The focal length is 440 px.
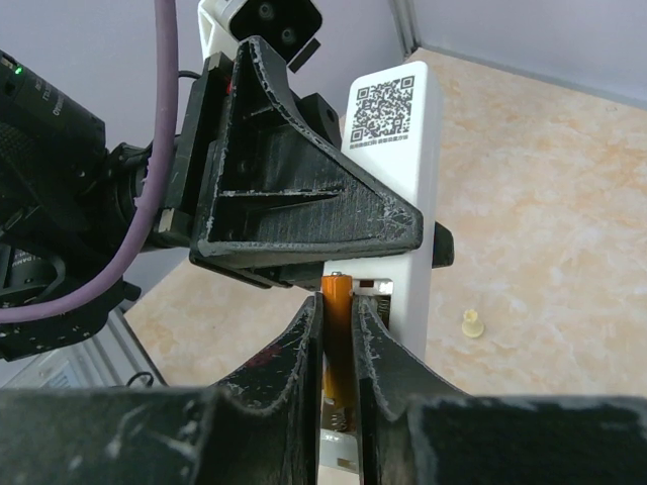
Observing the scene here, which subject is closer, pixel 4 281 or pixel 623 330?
pixel 4 281

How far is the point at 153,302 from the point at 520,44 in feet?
2.318

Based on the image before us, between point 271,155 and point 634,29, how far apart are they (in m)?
0.604

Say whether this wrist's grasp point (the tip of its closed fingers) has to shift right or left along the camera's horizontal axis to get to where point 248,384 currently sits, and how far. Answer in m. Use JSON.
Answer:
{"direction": "left", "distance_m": 0.019}

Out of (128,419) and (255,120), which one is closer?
(128,419)

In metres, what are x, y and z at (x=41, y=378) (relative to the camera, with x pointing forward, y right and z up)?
(0.665, -0.415, -0.201)

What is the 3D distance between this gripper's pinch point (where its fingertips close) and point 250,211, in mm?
54

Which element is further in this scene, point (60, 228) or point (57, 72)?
point (57, 72)

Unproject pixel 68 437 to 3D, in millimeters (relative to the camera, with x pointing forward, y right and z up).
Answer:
(33, -19, -14)

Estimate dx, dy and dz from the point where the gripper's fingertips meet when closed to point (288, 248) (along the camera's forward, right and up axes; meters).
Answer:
(0.004, -0.017, 0.020)

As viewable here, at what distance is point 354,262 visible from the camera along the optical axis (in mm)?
152

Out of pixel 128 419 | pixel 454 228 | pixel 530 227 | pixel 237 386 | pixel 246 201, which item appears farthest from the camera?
pixel 454 228

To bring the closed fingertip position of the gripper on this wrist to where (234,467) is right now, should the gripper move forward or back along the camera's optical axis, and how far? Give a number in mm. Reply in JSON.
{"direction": "back", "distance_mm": 104}

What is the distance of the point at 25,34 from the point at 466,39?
25.59 inches

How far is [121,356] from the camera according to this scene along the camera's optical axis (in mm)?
636

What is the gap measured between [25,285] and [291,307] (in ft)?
1.218

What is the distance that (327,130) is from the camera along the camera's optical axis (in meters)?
0.215

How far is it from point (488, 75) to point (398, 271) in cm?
69.0

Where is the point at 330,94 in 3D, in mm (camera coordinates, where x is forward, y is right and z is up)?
(805, 13, 272)

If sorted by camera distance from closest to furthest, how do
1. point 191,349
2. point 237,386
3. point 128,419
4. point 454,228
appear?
point 128,419 → point 237,386 → point 454,228 → point 191,349

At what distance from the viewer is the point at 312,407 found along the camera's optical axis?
0.318 ft

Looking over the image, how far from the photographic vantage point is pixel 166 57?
0.150 metres

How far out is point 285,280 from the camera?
0.196 meters

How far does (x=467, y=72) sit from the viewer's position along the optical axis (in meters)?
0.738

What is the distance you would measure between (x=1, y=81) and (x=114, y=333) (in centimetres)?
54.8

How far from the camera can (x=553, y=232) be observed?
51.3 centimetres

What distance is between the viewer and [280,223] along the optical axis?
16.6cm
